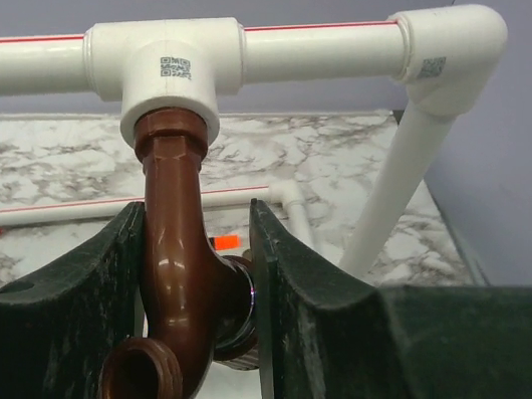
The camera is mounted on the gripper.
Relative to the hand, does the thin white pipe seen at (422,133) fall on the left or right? Pretty sure it's right.
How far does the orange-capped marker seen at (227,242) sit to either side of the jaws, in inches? 1.0 inches to the right, more or less.
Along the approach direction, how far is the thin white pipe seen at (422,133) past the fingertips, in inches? 2.5 inches from the fingertips.
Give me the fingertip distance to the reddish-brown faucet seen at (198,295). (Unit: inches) 1.8 inches from the fingertips.
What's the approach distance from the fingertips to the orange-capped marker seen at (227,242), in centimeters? About 17.2 centimeters, forward only.
